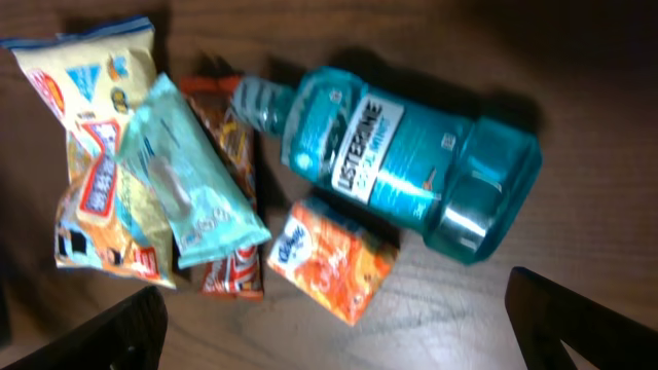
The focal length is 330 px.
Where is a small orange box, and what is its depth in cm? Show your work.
Pixel: (329, 256)
Endpoints: (284, 230), (377, 289)
Size in pixels = √((377 − 284)² + (289 − 230)²) = 110 px
Physical size ≈ 7.0 cm
Depth = focal length × physical size ÷ size in pixels = 330 × 7.0 ÷ 110 = 21.0 cm
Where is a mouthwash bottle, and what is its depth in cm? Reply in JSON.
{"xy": [391, 163], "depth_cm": 17.6}
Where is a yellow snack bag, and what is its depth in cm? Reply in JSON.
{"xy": [95, 151], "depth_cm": 28.2}
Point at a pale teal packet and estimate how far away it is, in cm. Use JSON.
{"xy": [190, 176], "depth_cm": 21.6}
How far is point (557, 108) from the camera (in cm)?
17.4
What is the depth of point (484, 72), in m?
0.184
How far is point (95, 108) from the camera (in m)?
0.253
